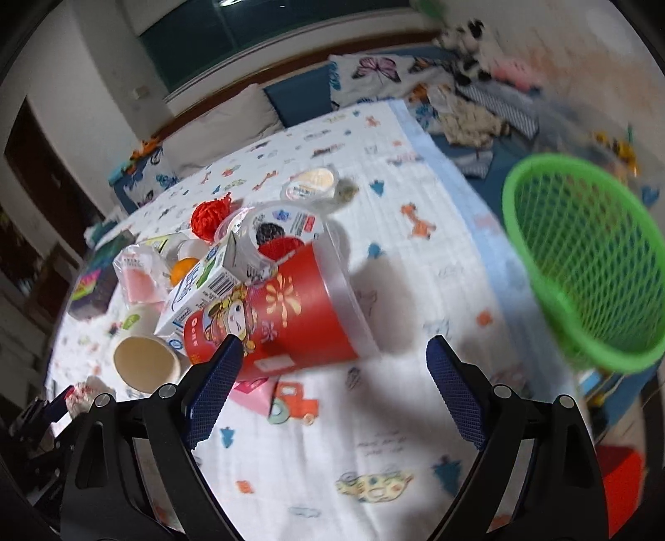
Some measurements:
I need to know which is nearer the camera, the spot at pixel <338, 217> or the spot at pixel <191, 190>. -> The spot at pixel <338, 217> is closest.
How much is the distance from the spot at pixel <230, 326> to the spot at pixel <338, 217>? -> I'd say 17.8 cm.
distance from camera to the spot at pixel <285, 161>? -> That's 40.9 cm.
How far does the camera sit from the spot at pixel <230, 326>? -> Maybe 13.4 cm.
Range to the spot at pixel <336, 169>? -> About 34.1 cm.
